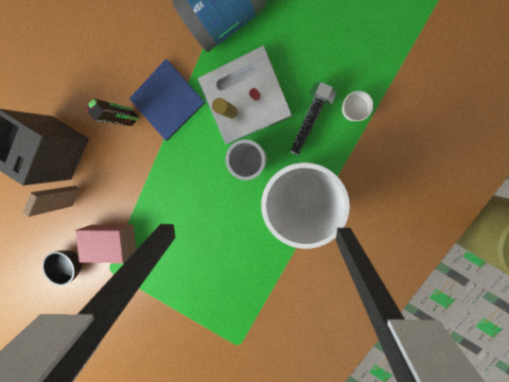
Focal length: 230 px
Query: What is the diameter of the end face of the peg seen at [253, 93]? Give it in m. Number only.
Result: 0.012
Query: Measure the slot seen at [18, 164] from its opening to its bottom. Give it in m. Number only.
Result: 0.004
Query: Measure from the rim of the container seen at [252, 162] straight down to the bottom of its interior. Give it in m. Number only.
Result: 0.034
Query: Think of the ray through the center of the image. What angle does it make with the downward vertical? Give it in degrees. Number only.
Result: 15
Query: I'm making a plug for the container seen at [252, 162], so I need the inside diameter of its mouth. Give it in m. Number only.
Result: 0.039
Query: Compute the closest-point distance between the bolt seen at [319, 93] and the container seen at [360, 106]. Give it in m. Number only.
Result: 0.012
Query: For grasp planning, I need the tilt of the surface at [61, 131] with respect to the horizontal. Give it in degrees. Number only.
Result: 90
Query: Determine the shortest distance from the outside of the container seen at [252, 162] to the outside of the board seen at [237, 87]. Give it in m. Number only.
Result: 0.007
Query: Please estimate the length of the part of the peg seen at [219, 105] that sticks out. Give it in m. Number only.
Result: 0.040
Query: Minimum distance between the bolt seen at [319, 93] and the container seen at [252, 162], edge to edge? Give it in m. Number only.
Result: 0.028
